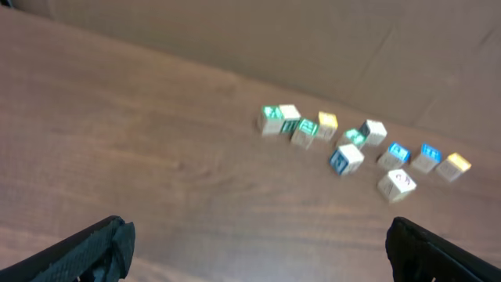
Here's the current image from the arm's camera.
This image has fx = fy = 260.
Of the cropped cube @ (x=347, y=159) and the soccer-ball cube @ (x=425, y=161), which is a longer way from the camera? The soccer-ball cube.
